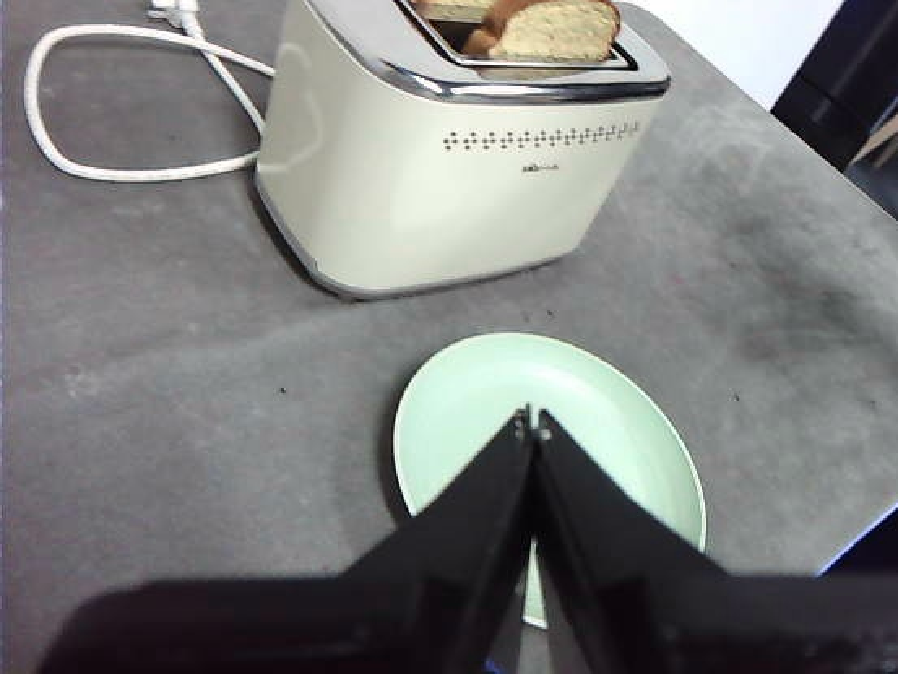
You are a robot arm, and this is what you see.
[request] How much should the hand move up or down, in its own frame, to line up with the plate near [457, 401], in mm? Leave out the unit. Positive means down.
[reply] 159
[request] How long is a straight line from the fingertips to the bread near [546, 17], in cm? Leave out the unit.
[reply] 34.8
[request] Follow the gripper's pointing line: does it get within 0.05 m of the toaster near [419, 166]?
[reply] Nope
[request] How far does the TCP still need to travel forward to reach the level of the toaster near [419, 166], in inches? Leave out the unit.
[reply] 11.9
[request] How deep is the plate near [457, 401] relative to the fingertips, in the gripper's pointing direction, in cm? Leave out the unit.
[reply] 29.3
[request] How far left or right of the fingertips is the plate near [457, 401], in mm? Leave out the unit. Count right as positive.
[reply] -47
